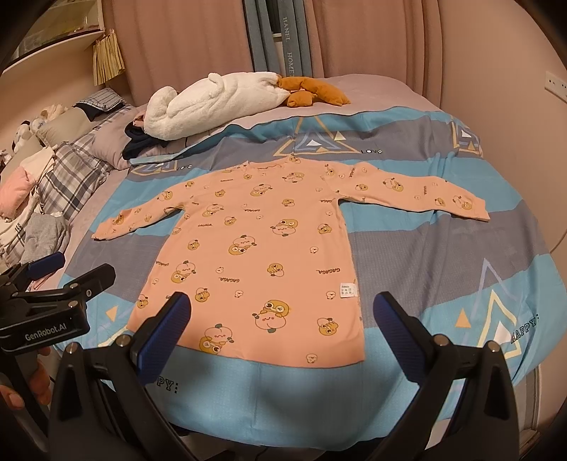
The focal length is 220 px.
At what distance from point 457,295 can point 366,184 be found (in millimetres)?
250

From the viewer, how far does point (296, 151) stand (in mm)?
523

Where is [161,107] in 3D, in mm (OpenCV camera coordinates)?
(-401, -415, 538)

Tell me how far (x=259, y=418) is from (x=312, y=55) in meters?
1.44

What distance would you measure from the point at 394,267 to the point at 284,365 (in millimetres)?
192

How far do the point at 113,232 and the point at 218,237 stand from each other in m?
0.30

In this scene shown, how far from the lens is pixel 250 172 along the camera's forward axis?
459mm

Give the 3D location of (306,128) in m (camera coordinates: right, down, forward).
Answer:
(0.057, -0.302, 0.568)

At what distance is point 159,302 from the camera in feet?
0.90

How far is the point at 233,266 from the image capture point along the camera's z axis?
0.30 meters

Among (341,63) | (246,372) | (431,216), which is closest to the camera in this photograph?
(246,372)

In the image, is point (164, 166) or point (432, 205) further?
point (164, 166)

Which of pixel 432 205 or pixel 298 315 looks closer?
pixel 298 315

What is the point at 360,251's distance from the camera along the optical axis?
301mm

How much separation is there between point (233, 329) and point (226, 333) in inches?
0.40

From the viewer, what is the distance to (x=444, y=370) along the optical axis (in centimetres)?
5.0

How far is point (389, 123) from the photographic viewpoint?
20.09 inches

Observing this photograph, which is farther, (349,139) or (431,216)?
(349,139)

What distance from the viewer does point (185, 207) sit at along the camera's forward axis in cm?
40.2

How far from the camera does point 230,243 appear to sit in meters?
0.33

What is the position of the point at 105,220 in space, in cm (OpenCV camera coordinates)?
(-47.5, -4.3, 43.6)

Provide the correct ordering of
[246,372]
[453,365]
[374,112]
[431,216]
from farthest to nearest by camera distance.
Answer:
[374,112] → [431,216] → [246,372] → [453,365]

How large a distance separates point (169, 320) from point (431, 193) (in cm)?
43.4
